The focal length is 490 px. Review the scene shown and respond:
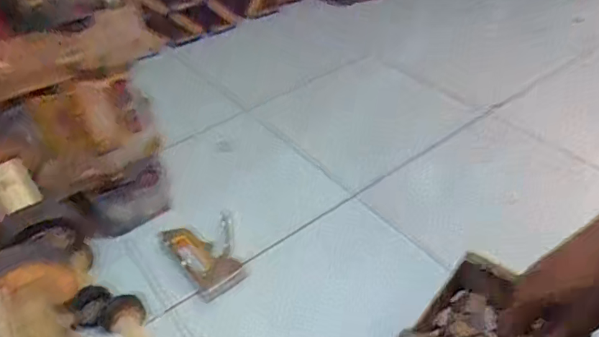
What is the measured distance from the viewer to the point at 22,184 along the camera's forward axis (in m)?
0.419

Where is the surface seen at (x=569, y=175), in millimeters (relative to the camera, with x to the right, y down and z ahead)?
(592, 14, 1073)

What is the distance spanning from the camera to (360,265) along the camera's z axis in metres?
0.842

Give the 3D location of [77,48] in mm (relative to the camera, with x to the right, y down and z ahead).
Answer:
(-298, -161, 669)

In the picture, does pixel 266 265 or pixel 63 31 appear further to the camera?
pixel 266 265

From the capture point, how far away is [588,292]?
1.439ft

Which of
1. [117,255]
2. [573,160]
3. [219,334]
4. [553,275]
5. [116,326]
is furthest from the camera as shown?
[573,160]

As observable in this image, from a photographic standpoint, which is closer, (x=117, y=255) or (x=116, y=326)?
(x=116, y=326)

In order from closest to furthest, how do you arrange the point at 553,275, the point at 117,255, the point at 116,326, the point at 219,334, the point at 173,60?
the point at 553,275, the point at 116,326, the point at 219,334, the point at 117,255, the point at 173,60

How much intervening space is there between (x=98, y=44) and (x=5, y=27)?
0.110 m

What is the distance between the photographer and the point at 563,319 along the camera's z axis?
0.452 m

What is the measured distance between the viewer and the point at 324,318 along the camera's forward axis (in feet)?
2.634

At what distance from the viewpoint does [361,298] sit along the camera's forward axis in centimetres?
81.5

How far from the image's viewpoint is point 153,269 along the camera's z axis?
835 mm

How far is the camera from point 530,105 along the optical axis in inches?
46.23

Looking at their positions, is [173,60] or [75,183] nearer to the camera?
[75,183]

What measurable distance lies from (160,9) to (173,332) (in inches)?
36.86

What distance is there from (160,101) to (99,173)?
2.183 feet

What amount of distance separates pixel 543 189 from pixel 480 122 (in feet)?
0.669

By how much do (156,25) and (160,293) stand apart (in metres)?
0.901

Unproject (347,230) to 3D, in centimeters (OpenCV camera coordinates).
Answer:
(8.5, 11.1, 87.4)

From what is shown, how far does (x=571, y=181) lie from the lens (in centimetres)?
109.3

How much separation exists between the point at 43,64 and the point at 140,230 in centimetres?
34.5
